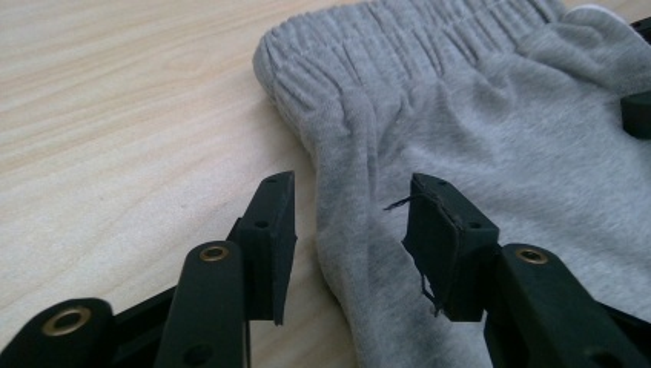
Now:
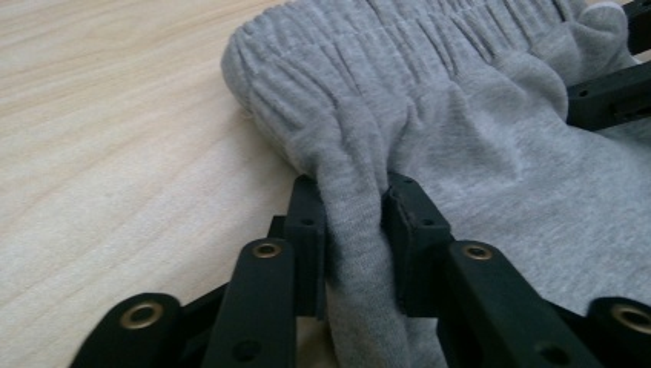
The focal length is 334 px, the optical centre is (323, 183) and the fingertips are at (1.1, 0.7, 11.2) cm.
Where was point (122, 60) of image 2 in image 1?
[192, 89]
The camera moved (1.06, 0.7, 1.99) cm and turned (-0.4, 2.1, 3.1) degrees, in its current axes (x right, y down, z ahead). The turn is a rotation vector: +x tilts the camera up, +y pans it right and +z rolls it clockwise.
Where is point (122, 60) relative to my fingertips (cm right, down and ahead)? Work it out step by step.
Match in image 1: (192, 89)
Lens distortion: small
Without the rotation = (192, 89) rotated by (0.4, -2.1, -3.1) degrees = (172, 93)
Parallax in x = 172 − 122 = 50 px
Pixels from centre = 172 − 323 = -151 px
Depth = (focal length × move right − pixels from centre × move ahead) / parallax = (334 × 1.06 − (-151) × 1.99) / 50 = (354.04 − (-300.49)) / 50 = 654.53 / 50 = 13.1 cm
Right of the camera = (x − centre x) × depth / focal length = (122 − 323) × 13.1 / 334 = -7.9 cm
Down from the camera = (y − centre y) × depth / focal length = (60 − 183) × 13.1 / 334 = -4.8 cm
Offset = (right, down, depth) − fingertips = (-7.9, -4.8, 13.1) − (1.1, 0.7, 11.2) = (-9.0, -5.5, 1.9) cm
If I closed now, would that point be between the fingertips? no
